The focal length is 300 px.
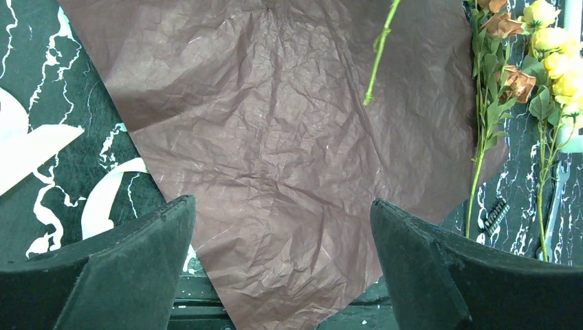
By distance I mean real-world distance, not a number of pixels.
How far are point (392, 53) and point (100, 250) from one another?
1.426ft

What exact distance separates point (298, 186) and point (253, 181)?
0.057 m

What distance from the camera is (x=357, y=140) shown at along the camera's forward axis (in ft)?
1.299

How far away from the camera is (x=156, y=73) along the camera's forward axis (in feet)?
0.967

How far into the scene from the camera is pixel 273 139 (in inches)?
13.68

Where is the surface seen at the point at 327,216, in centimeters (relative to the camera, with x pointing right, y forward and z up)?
(5.3, 37.8, -6.1)

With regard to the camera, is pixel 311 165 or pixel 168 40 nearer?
pixel 168 40

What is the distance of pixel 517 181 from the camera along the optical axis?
55.0cm

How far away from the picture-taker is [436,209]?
461mm

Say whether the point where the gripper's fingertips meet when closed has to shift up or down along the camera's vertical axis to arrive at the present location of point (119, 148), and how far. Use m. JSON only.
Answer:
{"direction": "up", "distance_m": 0.036}

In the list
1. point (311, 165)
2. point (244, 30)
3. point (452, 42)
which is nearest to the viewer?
point (244, 30)

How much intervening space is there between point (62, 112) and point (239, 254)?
22.0 centimetres

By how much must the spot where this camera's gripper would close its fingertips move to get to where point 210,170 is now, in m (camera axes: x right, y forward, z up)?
(-0.079, 0.169, 0.015)

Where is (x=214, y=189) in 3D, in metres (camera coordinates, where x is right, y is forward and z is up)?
(-0.077, 0.321, -0.023)

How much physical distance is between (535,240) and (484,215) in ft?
0.573

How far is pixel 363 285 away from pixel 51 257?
38.8cm

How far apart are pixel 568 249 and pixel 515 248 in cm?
19.2

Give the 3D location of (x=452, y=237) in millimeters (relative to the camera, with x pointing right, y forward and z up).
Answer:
(53, 94, -22)

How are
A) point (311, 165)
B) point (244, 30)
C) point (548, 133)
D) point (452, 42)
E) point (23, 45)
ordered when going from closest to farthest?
point (23, 45), point (244, 30), point (311, 165), point (452, 42), point (548, 133)

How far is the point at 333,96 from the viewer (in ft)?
1.246

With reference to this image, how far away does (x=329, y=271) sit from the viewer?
376 millimetres

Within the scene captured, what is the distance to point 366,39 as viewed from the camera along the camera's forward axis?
15.72 inches

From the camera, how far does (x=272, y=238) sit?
34.9cm

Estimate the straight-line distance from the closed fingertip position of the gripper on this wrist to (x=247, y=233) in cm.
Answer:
20.0

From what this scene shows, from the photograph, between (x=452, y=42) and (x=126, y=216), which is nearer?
(x=126, y=216)

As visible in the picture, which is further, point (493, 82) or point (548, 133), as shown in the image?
point (548, 133)

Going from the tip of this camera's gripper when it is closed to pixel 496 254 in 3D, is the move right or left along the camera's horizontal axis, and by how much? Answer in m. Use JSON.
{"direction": "right", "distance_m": 0.059}
